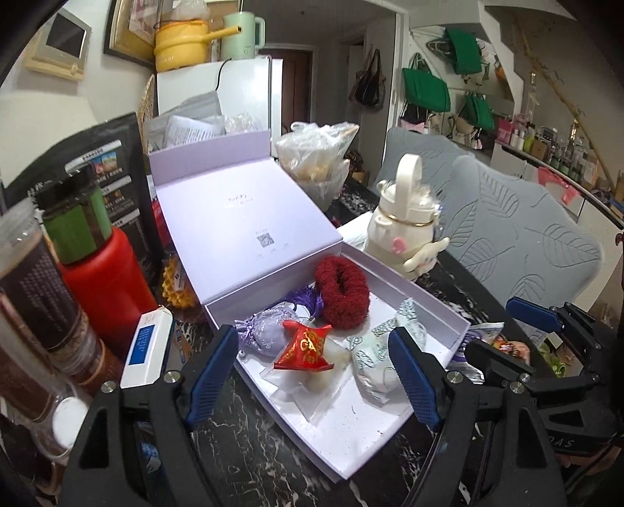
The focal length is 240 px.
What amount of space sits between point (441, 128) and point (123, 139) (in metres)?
2.38

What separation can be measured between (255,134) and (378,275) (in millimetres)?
315

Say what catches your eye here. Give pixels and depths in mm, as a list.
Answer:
- Cinnamoroll bottle (405, 230): 284 mm
- dark red fluffy scrunchie (341, 290): 299 mm
- white-blue pack (147, 347): 168 mm
- purple tassel (309, 301): 323 mm
- open lilac box (449, 311): 252 mm
- white-green patterned packet (378, 360): 215 mm

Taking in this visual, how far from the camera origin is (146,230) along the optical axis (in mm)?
279

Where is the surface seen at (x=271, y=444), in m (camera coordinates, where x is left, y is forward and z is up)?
(0.038, 0.180, -0.173)

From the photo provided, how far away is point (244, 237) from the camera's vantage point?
0.30 m

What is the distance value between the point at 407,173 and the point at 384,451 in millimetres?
301

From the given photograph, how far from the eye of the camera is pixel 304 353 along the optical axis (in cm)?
19.9

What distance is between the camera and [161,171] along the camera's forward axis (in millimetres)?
297

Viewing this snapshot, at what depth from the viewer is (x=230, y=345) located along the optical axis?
0.10 m

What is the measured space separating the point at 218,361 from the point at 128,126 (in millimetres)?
323

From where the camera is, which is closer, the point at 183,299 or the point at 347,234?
the point at 183,299

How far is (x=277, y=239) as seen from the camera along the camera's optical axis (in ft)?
1.04

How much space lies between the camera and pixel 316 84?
2.88 meters

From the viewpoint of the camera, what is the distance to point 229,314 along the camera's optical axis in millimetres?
269

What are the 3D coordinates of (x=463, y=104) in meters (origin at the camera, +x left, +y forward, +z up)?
(-1.522, 1.616, 1.589)

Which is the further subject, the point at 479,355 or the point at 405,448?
the point at 405,448

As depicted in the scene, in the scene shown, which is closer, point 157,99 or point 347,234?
point 347,234
